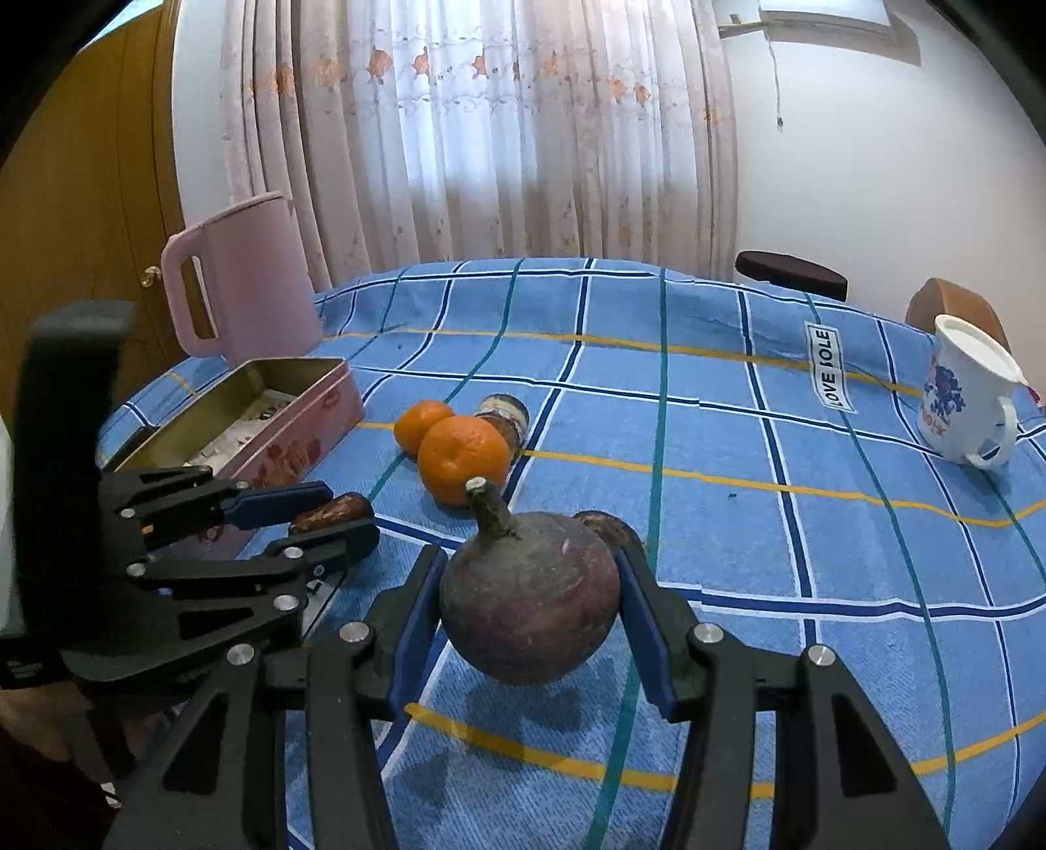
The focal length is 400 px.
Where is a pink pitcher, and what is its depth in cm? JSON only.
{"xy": [248, 249], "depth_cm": 33.0}
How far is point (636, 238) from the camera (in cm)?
153.6
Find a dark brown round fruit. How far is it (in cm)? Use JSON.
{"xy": [528, 592], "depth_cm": 8.7}
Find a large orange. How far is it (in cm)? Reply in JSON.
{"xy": [459, 450], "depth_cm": 19.1}
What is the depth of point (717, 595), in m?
0.150
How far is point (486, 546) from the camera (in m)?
0.097
